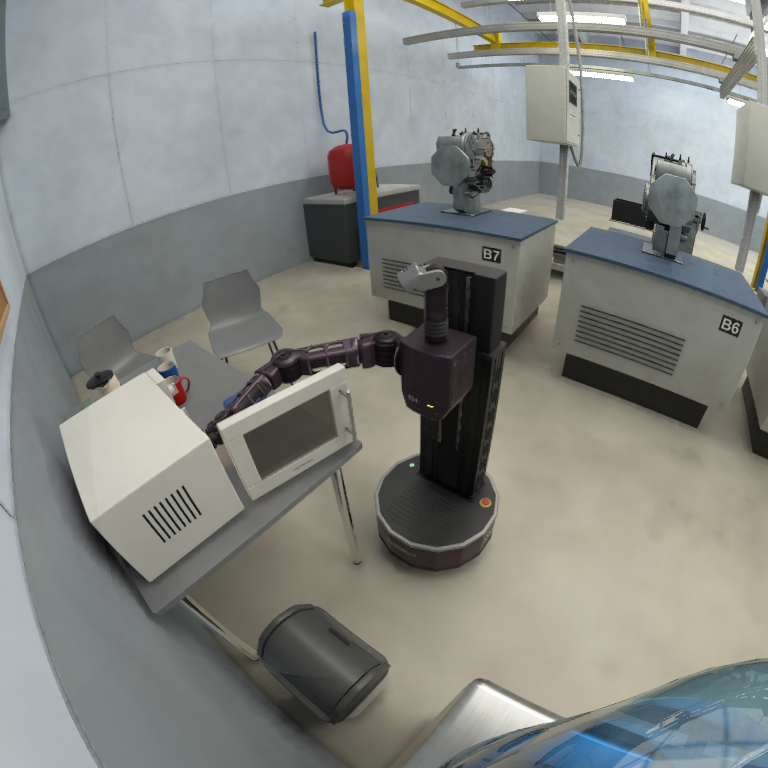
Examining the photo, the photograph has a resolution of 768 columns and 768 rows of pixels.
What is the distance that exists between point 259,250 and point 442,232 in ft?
9.415

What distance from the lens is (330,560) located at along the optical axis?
1523mm

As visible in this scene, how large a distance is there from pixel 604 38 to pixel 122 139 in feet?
44.143

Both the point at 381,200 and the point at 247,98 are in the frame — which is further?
the point at 381,200

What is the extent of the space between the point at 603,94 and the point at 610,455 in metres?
12.796

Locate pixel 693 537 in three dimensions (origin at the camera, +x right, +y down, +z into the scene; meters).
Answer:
(1.569, 0.778, 1.341)

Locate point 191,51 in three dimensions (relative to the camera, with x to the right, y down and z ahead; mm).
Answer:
(-2082, -3596, 2551)

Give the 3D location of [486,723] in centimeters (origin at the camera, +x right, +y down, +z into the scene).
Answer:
(12.5, 41.2, 31.4)

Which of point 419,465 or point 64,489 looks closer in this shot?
point 64,489

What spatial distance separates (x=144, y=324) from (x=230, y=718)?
13.321 feet

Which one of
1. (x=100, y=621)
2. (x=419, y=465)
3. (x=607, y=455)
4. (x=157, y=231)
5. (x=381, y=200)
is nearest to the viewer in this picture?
(x=100, y=621)

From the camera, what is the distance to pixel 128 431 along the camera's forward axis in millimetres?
765

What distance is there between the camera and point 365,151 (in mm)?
3774

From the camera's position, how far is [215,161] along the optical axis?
345.8cm

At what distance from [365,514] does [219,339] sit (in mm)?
1467

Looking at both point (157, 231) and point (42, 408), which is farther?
point (157, 231)

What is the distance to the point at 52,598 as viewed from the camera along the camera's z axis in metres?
0.286

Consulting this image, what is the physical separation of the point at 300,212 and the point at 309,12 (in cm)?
304.2

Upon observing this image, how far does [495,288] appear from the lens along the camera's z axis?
0.956m

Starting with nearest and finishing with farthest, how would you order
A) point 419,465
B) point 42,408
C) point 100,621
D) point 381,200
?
1. point 100,621
2. point 42,408
3. point 419,465
4. point 381,200

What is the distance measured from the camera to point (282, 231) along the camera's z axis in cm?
458.8

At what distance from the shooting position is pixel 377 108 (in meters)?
4.908

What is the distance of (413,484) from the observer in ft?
5.099
